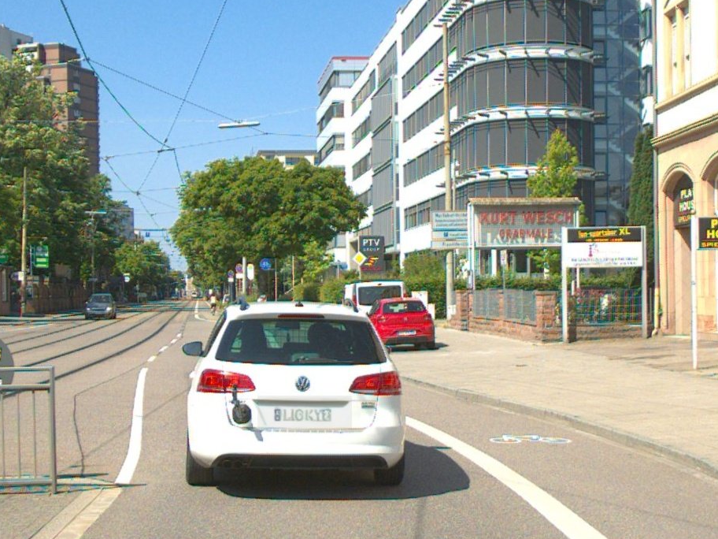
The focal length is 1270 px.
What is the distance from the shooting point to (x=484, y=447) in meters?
12.8

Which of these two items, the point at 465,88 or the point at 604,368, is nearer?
the point at 604,368

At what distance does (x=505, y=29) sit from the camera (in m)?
69.9

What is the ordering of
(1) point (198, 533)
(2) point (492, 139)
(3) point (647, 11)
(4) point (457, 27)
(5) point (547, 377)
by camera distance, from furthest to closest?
(4) point (457, 27)
(2) point (492, 139)
(3) point (647, 11)
(5) point (547, 377)
(1) point (198, 533)

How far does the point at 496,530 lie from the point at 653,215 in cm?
2705

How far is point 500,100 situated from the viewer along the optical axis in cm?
6938

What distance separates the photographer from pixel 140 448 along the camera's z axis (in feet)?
41.8

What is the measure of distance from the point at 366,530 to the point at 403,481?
1.55 m

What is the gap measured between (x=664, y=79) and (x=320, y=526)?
27.2 m

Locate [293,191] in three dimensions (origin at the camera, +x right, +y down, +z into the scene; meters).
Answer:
(-3.76, -4.24, 72.63)

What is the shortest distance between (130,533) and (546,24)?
64274 mm

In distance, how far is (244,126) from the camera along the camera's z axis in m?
52.7

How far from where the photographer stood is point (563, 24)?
230 ft

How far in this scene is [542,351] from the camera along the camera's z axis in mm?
28525

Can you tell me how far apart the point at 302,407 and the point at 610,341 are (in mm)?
23539

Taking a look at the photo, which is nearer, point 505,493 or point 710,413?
point 505,493

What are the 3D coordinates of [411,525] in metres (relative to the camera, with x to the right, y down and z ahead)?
(0.35, 1.62, 8.45)

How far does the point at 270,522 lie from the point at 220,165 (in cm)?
6786

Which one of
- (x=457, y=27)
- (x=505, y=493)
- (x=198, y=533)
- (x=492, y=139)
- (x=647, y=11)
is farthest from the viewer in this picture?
(x=457, y=27)

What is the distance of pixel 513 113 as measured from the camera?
69721 millimetres

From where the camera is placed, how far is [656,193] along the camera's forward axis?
34.0m

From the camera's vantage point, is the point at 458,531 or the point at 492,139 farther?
the point at 492,139

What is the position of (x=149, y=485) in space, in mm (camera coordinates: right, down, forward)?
(-1666, 1630, 10043)
